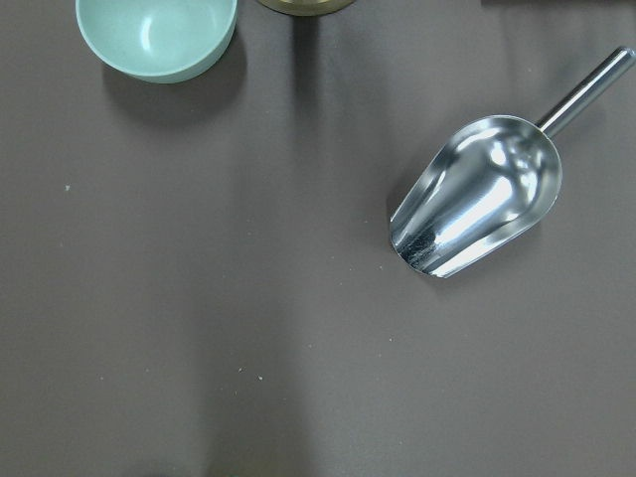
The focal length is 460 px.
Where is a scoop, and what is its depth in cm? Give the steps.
Location: (491, 183)
Edges: (492, 116), (551, 205)
Apparent span = √((551 − 492)² + (205 − 116)²) = 107 px
Real span ≈ 8.6 cm
Distance from the camera = focal length × real span ÷ apparent span = 460 × 8.6 ÷ 107 = 37.0 cm
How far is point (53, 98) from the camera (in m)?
0.430
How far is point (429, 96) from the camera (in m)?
0.416
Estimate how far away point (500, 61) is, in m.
0.417
